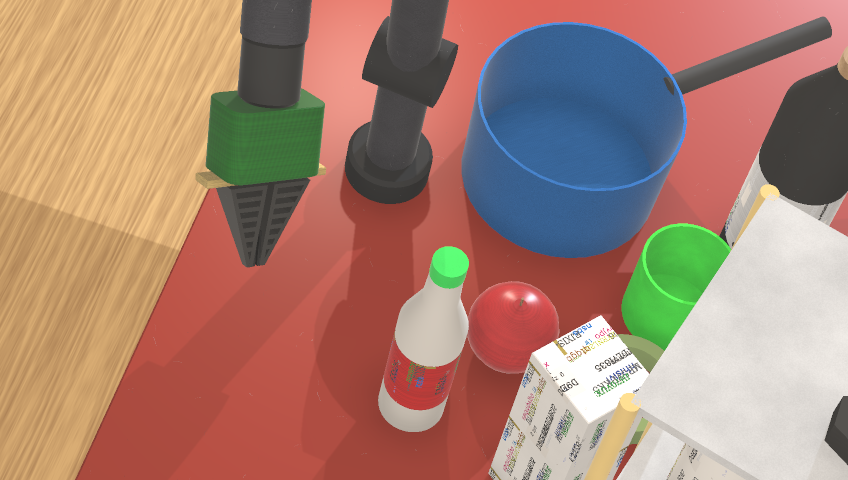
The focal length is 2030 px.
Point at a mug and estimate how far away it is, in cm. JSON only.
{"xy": [677, 274], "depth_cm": 193.6}
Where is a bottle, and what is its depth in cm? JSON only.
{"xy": [426, 346], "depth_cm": 169.1}
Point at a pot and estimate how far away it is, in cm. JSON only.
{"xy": [586, 131], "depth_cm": 202.3}
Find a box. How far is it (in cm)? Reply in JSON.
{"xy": [568, 406], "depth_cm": 161.0}
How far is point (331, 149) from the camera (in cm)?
197.0
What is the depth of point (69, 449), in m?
2.804
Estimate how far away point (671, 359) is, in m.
1.052
